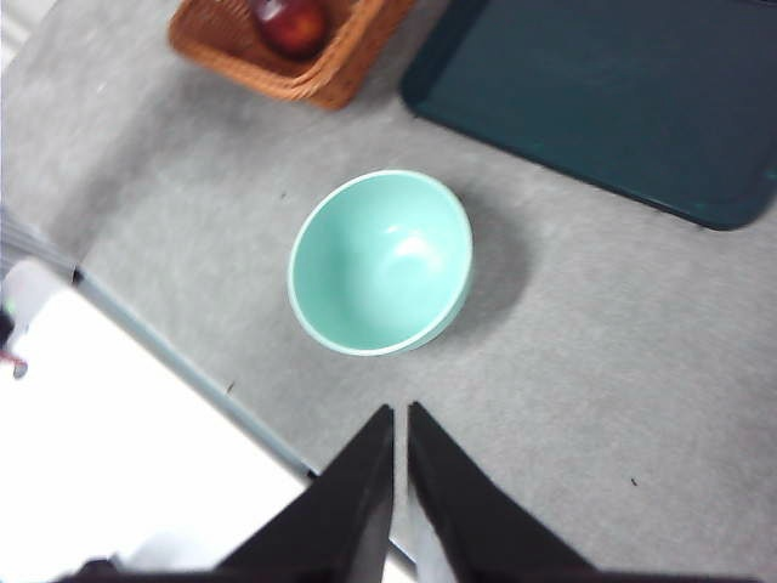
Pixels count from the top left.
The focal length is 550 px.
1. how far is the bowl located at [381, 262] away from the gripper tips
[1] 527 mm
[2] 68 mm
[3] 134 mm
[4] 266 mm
4
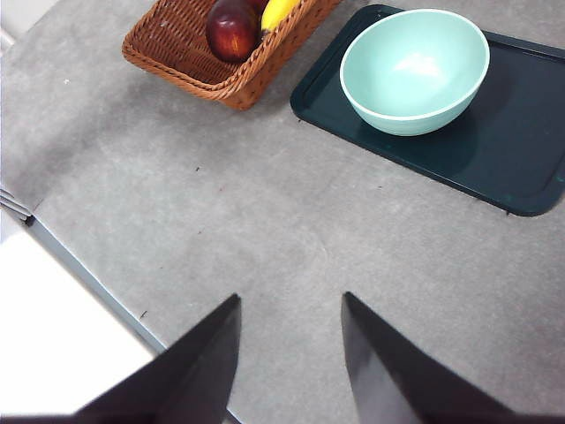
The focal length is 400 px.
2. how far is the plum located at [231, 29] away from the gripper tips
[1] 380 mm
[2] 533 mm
1
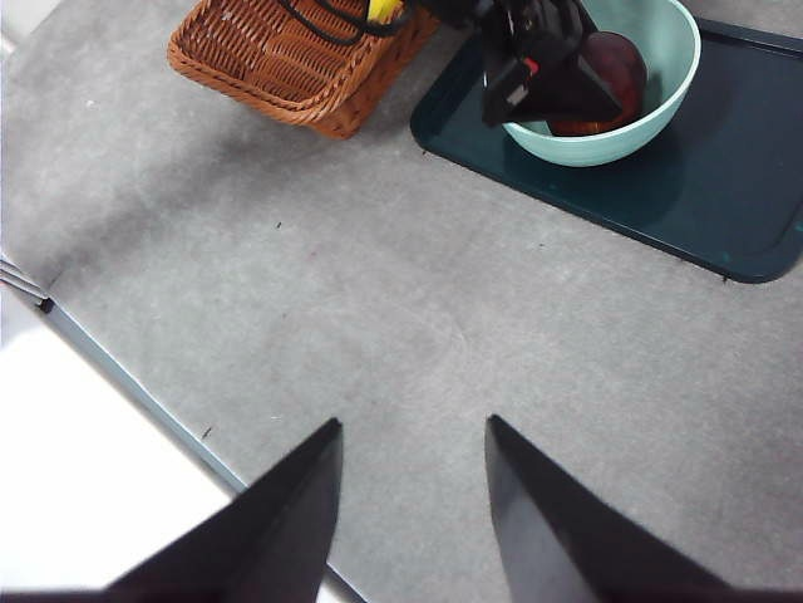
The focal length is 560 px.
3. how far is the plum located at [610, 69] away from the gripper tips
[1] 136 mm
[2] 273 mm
2
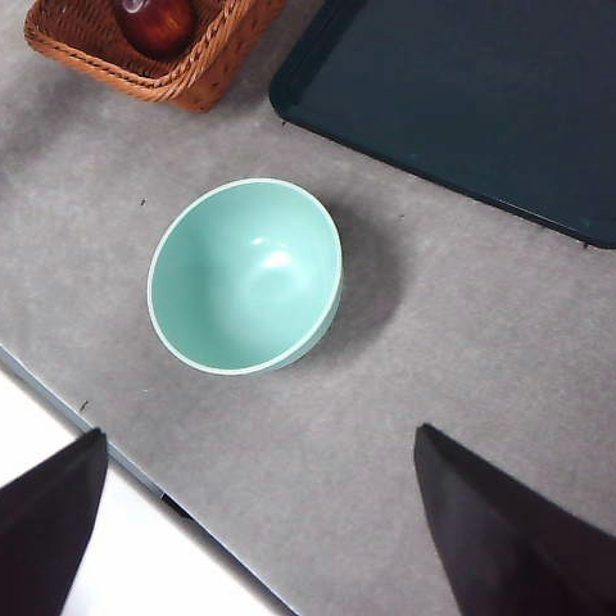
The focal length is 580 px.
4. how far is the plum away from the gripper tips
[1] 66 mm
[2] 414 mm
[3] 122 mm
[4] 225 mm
2
